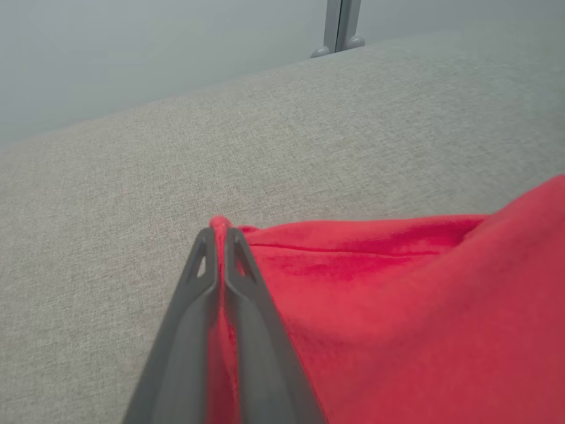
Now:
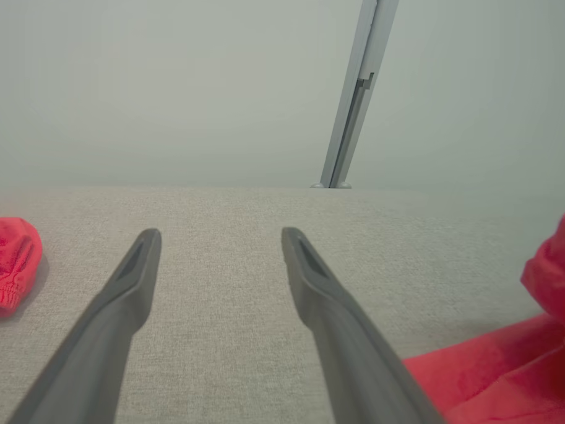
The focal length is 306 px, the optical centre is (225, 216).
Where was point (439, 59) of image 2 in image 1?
out of view
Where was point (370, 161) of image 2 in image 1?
out of view
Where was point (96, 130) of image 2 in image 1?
[8, 55]
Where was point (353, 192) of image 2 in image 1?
[392, 45]
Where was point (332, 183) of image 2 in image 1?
[338, 43]
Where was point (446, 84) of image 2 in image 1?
out of view
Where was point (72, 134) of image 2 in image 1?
out of view
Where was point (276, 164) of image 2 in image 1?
[262, 35]
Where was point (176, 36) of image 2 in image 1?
out of view
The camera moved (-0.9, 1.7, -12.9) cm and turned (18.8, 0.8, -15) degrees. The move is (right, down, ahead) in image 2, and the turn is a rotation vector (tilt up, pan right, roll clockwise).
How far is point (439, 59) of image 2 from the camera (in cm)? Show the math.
Same point in image 1: out of view, so can't triangulate
Depth ≈ 63.3 cm
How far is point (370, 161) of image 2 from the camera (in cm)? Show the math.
Same point in image 1: out of view, so can't triangulate
Depth ≈ 75.3 cm
